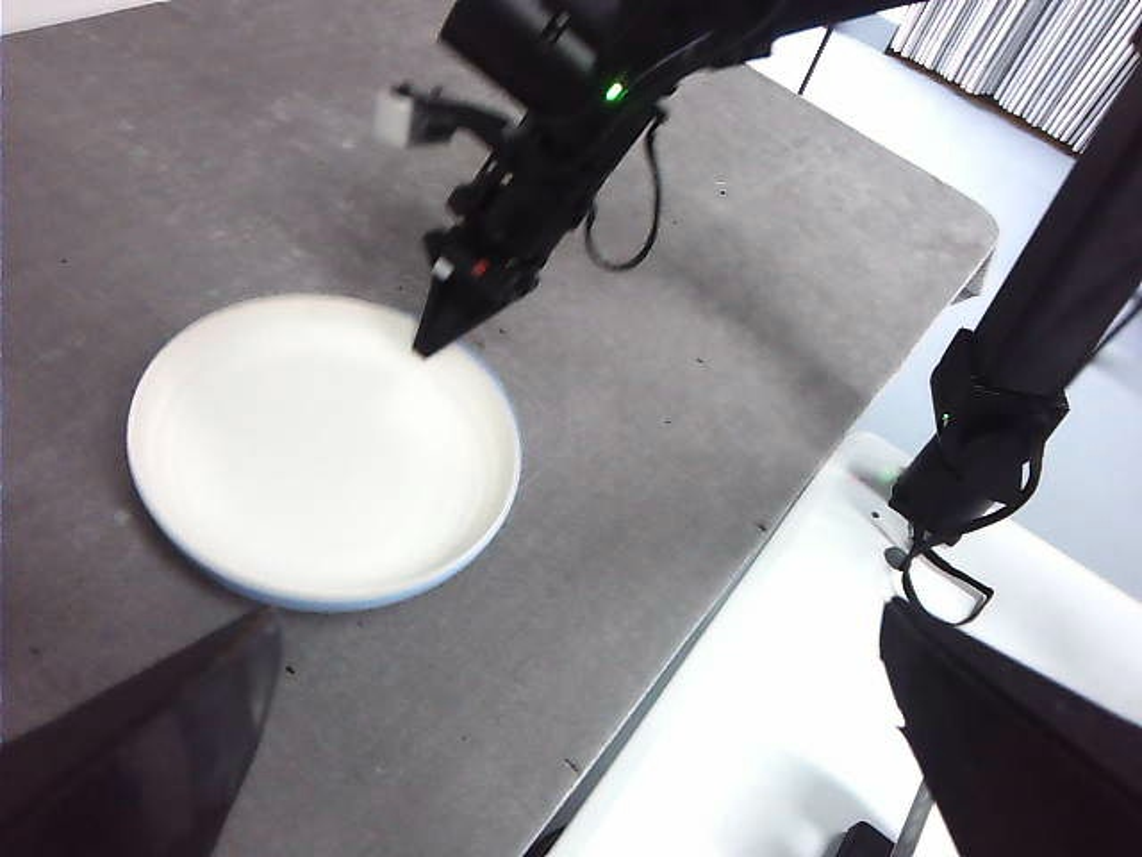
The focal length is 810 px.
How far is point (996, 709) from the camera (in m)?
0.090
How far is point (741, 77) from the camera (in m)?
1.024
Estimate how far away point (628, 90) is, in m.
0.414
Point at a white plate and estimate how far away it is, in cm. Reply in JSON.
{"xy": [331, 468], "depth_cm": 50.2}
